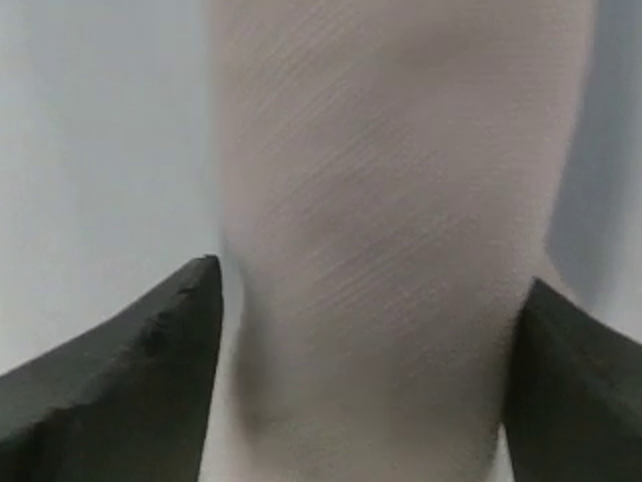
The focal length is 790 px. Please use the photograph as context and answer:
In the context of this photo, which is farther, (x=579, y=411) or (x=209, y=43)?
(x=209, y=43)

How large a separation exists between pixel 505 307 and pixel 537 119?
1.13 inches

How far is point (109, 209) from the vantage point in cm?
15.9

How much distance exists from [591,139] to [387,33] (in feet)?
0.156

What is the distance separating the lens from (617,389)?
0.281 feet

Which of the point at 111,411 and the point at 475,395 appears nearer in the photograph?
the point at 111,411

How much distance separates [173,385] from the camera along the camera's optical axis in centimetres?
11.5

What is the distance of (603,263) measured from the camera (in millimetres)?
143

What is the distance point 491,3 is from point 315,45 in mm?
25

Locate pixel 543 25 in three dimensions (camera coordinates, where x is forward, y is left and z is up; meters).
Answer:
(0.106, -0.031, 0.030)

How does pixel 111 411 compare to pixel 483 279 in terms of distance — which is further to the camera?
pixel 483 279

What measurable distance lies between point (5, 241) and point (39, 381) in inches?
3.35

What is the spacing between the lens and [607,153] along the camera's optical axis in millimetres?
133

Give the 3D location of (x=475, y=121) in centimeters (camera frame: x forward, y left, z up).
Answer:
(10.8, -2.2, 1.7)

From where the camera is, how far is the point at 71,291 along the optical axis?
17.0cm

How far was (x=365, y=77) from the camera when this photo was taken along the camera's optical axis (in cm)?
10.8

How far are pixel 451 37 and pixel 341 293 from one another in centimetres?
4.1

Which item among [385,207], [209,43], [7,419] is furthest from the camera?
[209,43]

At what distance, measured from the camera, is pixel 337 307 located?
0.119 metres

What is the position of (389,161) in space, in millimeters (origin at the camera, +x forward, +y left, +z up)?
(111, -10, 11)

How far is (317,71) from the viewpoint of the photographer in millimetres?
111

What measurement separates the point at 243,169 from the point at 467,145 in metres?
0.037

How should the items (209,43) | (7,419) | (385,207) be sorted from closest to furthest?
(7,419)
(385,207)
(209,43)
